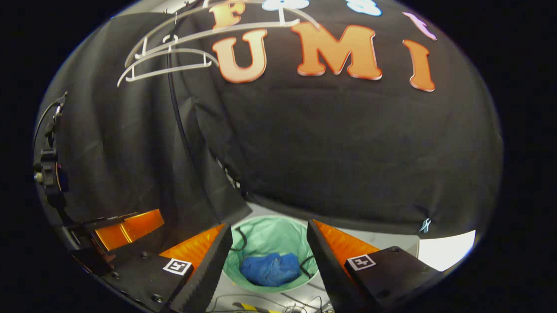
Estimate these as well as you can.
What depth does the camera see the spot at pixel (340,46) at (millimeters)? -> Approximately 471 millimetres.
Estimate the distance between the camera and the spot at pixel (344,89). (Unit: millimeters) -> Approximately 578 millimetres.
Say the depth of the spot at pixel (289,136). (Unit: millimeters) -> Approximately 818 millimetres.
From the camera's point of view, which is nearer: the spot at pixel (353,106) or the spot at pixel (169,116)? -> The spot at pixel (353,106).
